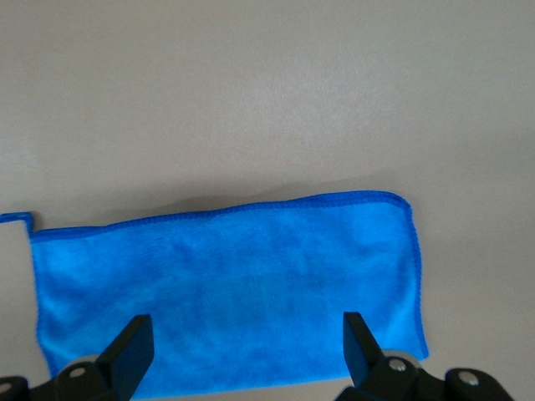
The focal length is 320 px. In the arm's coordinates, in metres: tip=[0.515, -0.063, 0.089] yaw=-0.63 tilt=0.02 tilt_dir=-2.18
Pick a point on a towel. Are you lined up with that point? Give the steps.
Towel: at (246, 287)
Spot straight below the gripper: (254, 266)
Gap right in the picture ≈ -0.007 m
Gap up in the picture ≈ -0.016 m
Picture right, in the arm's axes = (cos(yaw), sin(yaw)) = (cos(-0.63), sin(-0.63)) = (0.808, -0.589)
Picture up, in the arm's axes = (-sin(yaw), cos(yaw)) = (0.589, 0.808)
Move = gap right × picture right + gap up × picture up = -0.007 × (0.808, -0.589) + (-0.016) × (0.589, 0.808) = (-0.015, -0.009) m
Target = tip + move = (0.515, -0.063) + (-0.015, -0.009) = (0.500, -0.072) m
Length of the move = √((-0.015)² + (-0.009)²) = 0.017 m
Lined up (within 0.02 m)? 0.017 < 0.02, so yes
